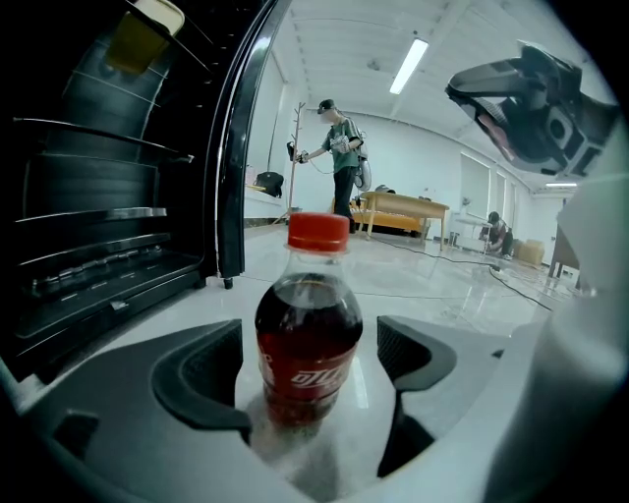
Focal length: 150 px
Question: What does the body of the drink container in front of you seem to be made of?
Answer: Clear plastic

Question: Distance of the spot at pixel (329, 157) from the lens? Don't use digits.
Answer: Two thousand nine hundred fourteen millimetres

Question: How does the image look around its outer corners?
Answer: Dark, with black vignetting

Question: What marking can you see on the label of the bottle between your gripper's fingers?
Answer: The red label has white lettering on it.

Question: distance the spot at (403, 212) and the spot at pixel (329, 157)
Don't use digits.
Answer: Two thousand three hundred forty-nine millimetres

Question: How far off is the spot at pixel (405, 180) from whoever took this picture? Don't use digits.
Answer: Two thousand eight hundred thirty-eight millimetres

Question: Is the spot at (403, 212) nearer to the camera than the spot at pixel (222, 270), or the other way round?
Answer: The spot at pixel (222, 270)

